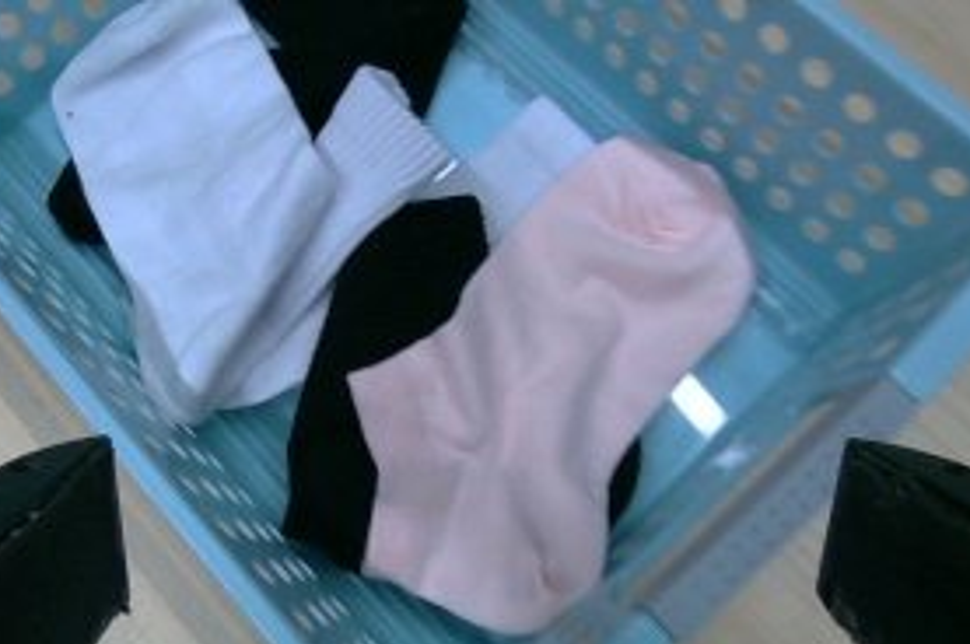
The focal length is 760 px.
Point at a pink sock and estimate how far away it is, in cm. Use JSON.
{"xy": [506, 411], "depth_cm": 23.3}
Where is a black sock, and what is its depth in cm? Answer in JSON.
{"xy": [407, 271], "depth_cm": 24.2}
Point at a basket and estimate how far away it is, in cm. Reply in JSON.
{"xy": [905, 211], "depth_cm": 21.2}
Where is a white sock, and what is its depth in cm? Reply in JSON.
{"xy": [208, 180], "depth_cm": 25.5}
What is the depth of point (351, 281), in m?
0.241
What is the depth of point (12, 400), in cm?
27.3
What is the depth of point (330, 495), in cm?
22.8
